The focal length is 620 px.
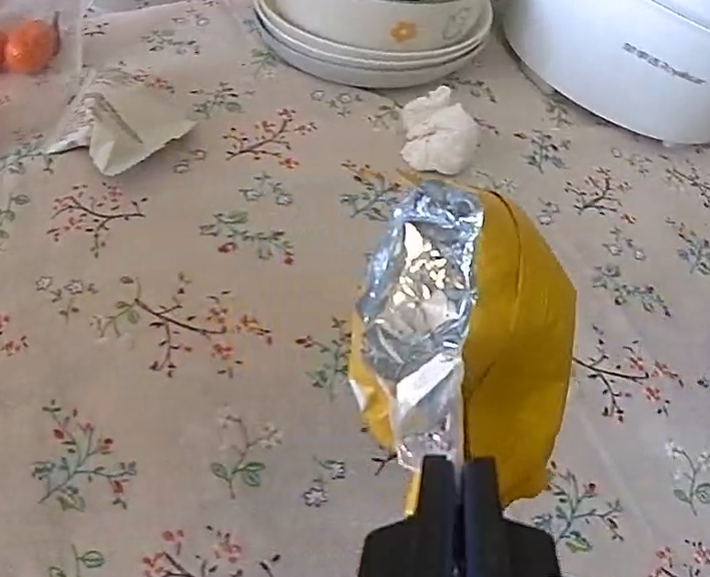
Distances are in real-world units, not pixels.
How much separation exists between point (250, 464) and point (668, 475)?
0.197 meters

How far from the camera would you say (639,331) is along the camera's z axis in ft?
1.026

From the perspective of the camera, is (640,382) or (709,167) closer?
(640,382)

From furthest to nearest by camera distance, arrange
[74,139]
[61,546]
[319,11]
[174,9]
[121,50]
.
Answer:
[174,9], [121,50], [319,11], [74,139], [61,546]

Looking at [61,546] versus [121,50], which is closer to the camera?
[61,546]

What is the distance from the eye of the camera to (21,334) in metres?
0.261

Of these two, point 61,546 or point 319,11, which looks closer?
point 61,546

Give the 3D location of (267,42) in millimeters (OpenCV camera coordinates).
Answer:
(-64, -168, 397)

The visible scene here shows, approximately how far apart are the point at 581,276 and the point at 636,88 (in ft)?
0.521

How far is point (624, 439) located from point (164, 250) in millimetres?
247

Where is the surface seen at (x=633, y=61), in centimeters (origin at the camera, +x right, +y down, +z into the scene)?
(18.3, -15.8, 36.8)

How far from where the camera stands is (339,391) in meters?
0.271

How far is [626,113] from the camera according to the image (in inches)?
15.80

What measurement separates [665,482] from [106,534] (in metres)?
0.253

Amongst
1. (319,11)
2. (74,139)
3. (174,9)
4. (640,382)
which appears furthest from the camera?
(174,9)

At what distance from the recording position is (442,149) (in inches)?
13.90

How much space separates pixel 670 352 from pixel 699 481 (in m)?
0.078

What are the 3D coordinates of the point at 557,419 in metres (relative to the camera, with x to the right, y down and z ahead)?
(0.054, 0.035, 0.156)

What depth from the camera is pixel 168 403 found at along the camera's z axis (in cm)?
25.4

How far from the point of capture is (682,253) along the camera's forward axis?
1.173 ft

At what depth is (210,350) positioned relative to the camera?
0.274 metres

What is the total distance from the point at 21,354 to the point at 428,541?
0.767 feet

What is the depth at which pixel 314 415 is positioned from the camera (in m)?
0.262
